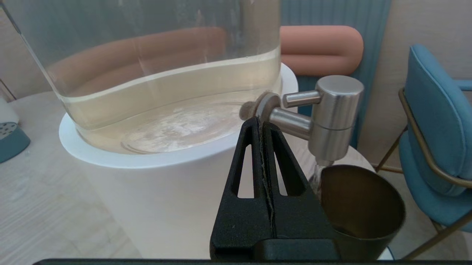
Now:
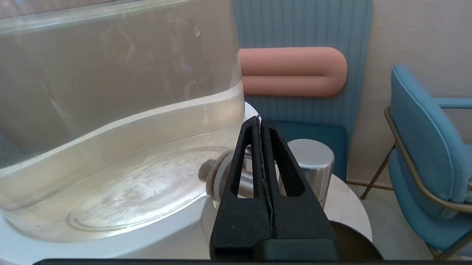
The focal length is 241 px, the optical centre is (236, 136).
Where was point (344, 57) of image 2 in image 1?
[361, 37]
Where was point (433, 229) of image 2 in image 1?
[439, 206]
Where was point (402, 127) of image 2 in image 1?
[416, 106]
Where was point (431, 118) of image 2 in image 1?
[447, 95]
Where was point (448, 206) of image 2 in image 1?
[456, 182]
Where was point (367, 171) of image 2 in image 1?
[376, 153]
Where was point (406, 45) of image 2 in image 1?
[427, 25]
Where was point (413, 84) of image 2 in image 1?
[431, 62]
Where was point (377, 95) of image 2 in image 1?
[392, 77]
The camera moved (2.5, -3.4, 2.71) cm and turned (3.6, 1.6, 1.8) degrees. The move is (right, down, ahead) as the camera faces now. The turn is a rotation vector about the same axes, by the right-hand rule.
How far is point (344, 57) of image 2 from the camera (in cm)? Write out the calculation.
Same point in image 1: (361, 37)
Lens distortion: small
With the camera's turn undone = (361, 37) rotated by (-3.6, -1.6, -1.8) degrees = (347, 52)
Disparity in y = 52 - 57 = -5 px, too small to triangulate
Depth ≈ 95.4 cm
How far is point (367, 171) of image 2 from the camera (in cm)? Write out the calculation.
Same point in image 1: (376, 153)
Lens distortion: small
With the camera's turn undone = (376, 153) rotated by (-3.6, -1.6, -1.8) degrees = (369, 164)
Disparity in y = 164 - 171 = -7 px, too small to triangulate
Depth ≈ 124.1 cm
